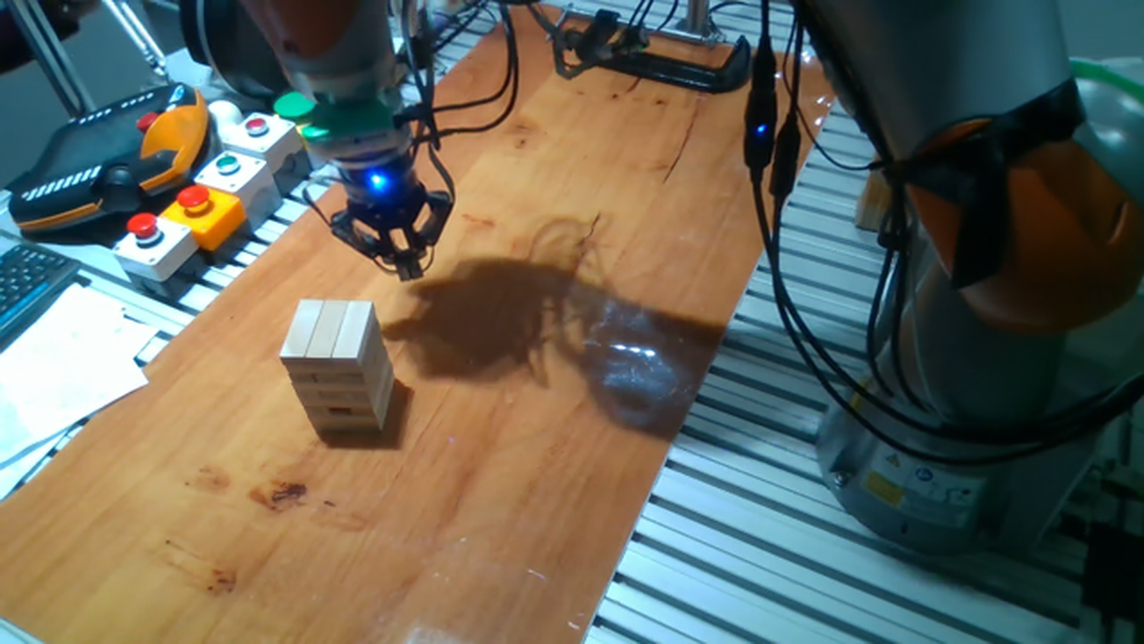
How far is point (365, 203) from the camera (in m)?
0.834
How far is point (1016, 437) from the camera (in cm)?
66.3
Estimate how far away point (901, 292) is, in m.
0.709
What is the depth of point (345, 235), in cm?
88.2
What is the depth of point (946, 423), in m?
0.669
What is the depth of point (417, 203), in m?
0.873
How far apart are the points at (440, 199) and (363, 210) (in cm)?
8.2
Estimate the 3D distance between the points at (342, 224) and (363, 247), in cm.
3.4
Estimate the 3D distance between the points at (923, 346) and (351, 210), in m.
0.570
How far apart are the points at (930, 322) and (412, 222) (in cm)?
52.5
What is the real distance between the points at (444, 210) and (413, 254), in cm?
6.9
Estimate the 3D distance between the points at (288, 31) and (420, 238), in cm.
28.6
